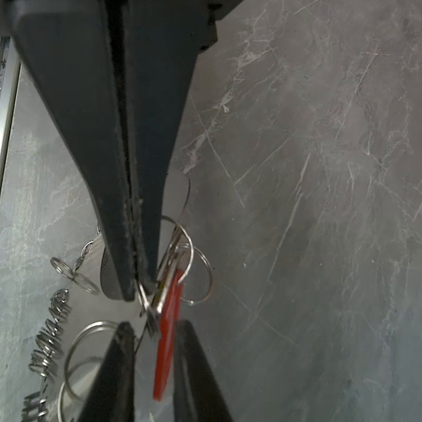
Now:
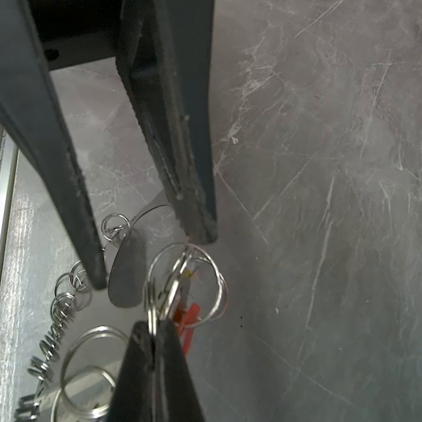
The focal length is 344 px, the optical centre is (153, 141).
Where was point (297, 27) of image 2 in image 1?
[297, 4]
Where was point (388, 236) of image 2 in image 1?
[347, 212]
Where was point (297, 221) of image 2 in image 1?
[272, 190]
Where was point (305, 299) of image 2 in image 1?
[270, 257]
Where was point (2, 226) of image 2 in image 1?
out of view
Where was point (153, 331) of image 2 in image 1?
on the gripper
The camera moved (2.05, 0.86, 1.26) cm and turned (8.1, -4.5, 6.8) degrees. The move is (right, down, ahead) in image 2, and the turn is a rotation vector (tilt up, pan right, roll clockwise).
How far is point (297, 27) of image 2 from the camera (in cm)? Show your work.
Match in image 1: (297, 4)
Lens distortion: small, but non-square pixels can throw off triangulation
Depth by eye ~ 40.0 cm
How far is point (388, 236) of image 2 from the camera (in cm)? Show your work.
Match in image 1: (347, 212)
Lens distortion: small, but non-square pixels can throw off triangulation
Depth by eye ~ 28.3 cm
